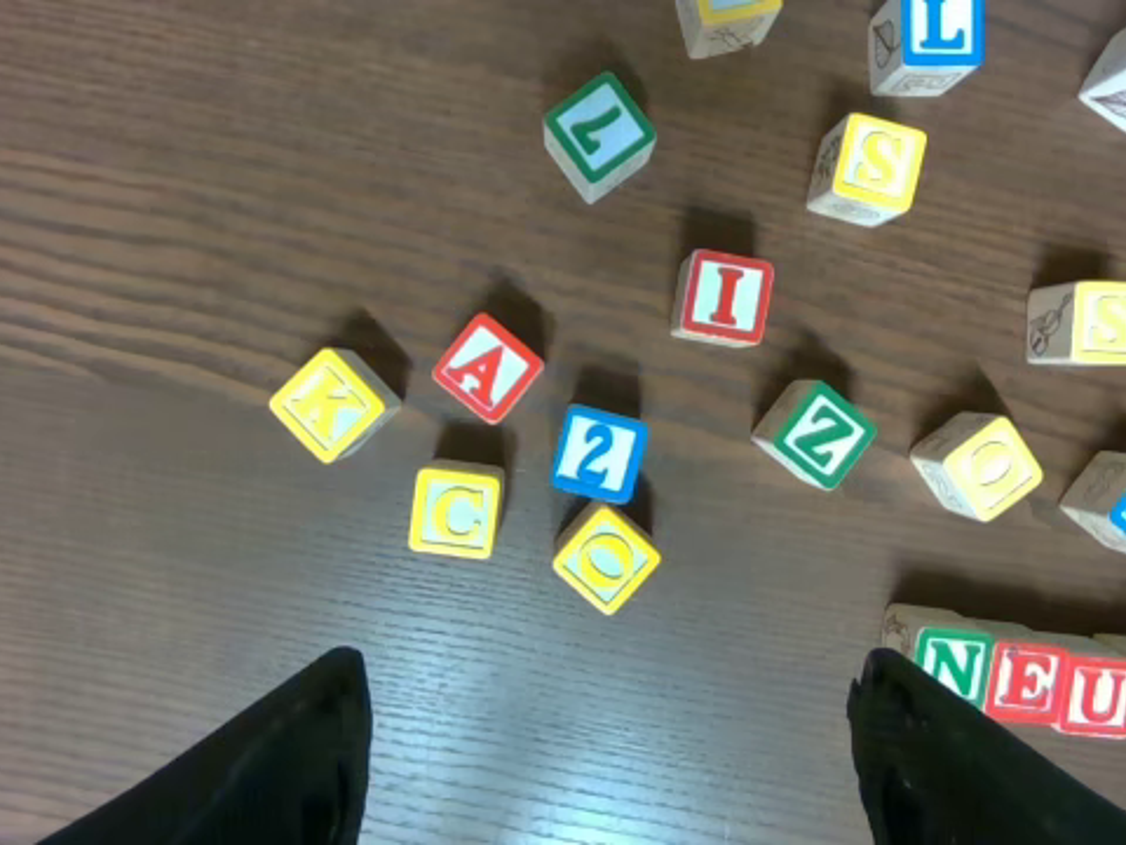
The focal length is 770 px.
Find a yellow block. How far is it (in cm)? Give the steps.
Location: (608, 559)
Edges: (575, 589), (633, 525)
Size in the image = √((633 - 575)² + (589 - 525)²) = 86 px
True size ≈ 3.1 cm
Distance from the camera = focal length · true size / size in the image = 770 · 3.1 / 86 = 27.8 cm
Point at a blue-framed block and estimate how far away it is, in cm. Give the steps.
Location: (587, 484)
Edges: (589, 496), (609, 414)
Size in the image = √((609 - 589)² + (496 - 414)²) = 84 px
True size ≈ 3.0 cm
Distance from the camera = focal length · true size / size in the image = 770 · 3.0 / 84 = 27.5 cm
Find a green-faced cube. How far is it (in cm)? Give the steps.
Location: (597, 130)
Edges: (561, 165), (638, 108)
Size in the image = √((638 - 561)² + (165 - 108)²) = 96 px
True size ≈ 3.3 cm
Distance from the camera = focal length · true size / size in the image = 770 · 3.3 / 96 = 26.5 cm
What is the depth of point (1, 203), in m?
0.28
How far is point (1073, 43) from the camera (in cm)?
30.6
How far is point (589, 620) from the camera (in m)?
0.31
